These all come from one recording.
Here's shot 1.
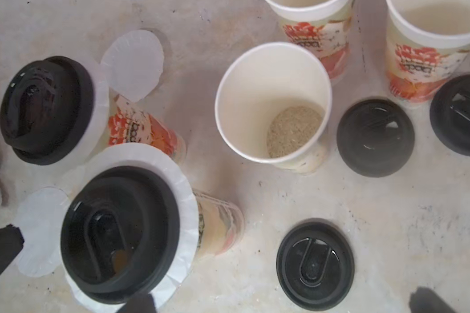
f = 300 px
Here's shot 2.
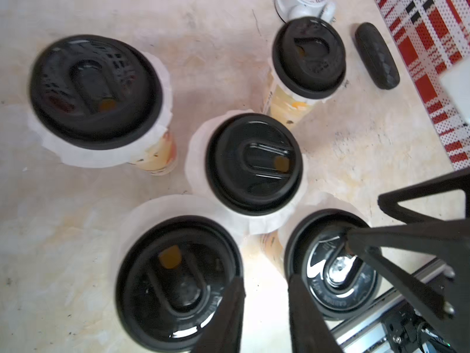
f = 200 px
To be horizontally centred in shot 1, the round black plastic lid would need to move left.
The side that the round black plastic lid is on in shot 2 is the right.
